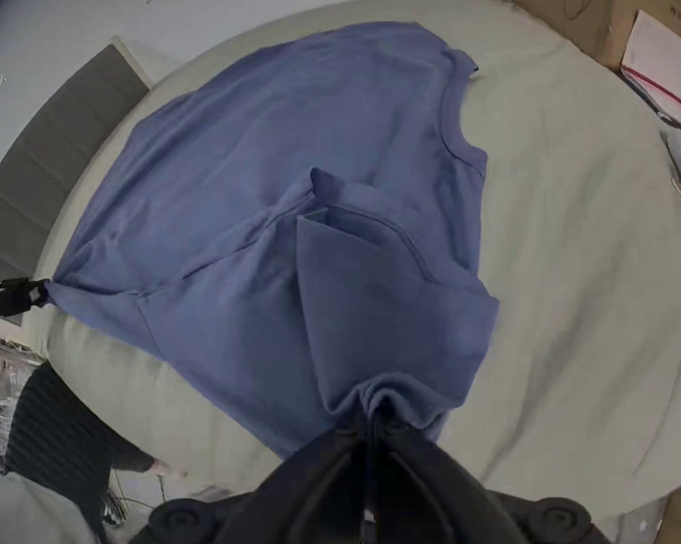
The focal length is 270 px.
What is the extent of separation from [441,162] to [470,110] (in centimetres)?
8.4

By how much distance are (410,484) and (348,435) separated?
29 mm

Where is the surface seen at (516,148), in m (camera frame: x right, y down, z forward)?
(0.132, -0.101, 0.165)

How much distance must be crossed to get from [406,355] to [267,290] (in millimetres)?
89

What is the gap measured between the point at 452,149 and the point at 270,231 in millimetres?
140

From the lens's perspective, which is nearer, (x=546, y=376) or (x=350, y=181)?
(x=546, y=376)

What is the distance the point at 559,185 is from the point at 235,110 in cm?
33.5

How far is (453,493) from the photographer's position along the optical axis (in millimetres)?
46

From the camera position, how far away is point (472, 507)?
4.0 cm

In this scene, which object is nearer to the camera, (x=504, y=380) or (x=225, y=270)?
(x=504, y=380)

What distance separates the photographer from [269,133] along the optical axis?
0.231 m

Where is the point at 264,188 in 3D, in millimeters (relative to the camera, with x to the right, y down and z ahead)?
(-60, -66, 199)

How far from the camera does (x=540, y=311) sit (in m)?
0.116

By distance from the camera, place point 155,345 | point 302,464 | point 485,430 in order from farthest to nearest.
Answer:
point 155,345 → point 485,430 → point 302,464

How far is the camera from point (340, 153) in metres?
0.196

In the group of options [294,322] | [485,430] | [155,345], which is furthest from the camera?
[155,345]

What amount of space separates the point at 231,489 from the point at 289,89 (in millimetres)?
370

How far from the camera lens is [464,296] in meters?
0.126

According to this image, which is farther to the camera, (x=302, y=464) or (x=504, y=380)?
(x=504, y=380)

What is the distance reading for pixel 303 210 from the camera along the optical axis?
0.561 feet

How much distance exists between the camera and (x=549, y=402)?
0.312ft

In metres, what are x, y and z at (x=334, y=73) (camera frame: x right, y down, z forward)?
(-0.012, -0.224, 0.251)

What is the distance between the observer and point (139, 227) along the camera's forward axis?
0.229 m
